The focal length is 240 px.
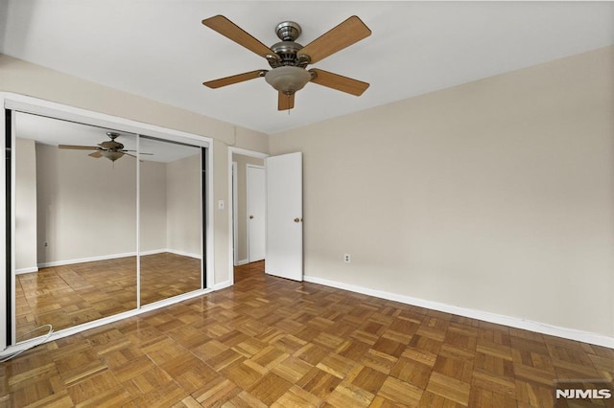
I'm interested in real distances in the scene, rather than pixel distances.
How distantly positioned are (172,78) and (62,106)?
98cm

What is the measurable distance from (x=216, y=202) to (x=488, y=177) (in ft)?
10.6

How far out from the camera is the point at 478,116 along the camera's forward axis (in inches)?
97.4

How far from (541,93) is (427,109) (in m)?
0.94

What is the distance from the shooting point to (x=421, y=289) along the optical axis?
279cm

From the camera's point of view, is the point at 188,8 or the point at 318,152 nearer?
the point at 188,8

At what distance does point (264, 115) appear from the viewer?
335 centimetres

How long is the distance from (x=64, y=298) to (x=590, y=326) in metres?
5.03

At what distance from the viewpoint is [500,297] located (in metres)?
2.37

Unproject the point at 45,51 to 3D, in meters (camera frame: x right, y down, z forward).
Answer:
(-2.05, -1.20, 1.91)

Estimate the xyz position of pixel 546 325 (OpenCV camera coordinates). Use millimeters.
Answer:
(2137, 1084, 2178)

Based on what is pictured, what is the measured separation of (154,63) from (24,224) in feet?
5.99

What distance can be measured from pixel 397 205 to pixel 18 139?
3701 mm

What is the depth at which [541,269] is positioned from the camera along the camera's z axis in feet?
7.21

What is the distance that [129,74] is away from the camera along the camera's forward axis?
2.25 meters

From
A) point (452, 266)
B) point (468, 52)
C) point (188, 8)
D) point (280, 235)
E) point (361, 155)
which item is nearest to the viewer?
point (188, 8)

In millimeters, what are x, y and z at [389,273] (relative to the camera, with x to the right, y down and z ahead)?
(1023, 858, 3008)

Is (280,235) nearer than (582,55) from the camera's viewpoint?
No

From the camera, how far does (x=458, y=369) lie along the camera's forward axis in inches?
68.4

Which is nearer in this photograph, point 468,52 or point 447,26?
point 447,26

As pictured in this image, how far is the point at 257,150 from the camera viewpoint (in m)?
4.03

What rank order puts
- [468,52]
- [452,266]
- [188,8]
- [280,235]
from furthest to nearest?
[280,235]
[452,266]
[468,52]
[188,8]

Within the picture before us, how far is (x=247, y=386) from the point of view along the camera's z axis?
1576mm
